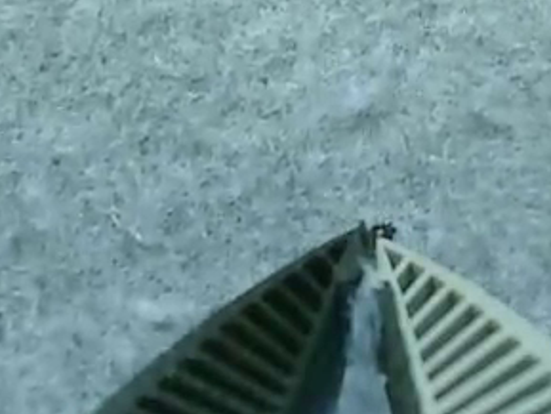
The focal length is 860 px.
distance camera the surface at 58,285 Approximately 17.3 centimeters.
Estimate how far from the lens the surface at 510,73 is. About 14.5 centimeters.
which is nearer, the surface at 351,327 or the surface at 214,29 The surface at 351,327, by the look of it.
What's the camera depth reading for the surface at 149,392? Around 9.9 centimeters.
